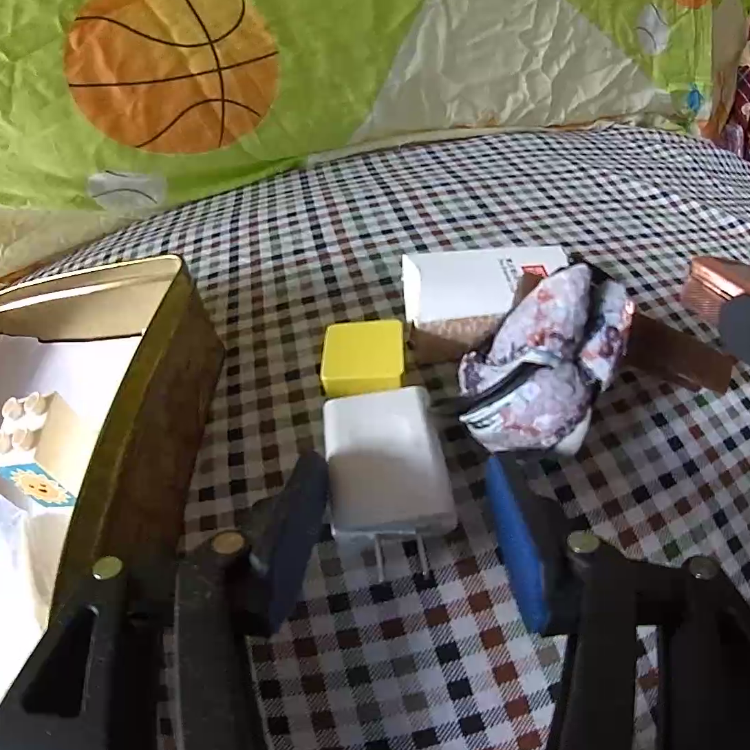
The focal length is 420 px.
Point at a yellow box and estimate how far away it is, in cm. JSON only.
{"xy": [364, 355], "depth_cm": 15.1}
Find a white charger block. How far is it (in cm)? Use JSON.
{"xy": [387, 467], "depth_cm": 12.2}
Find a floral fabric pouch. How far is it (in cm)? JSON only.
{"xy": [545, 361], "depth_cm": 10.6}
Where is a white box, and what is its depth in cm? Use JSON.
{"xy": [473, 289], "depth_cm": 17.0}
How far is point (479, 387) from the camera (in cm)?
12.0
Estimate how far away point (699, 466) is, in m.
0.132
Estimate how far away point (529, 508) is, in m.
0.088
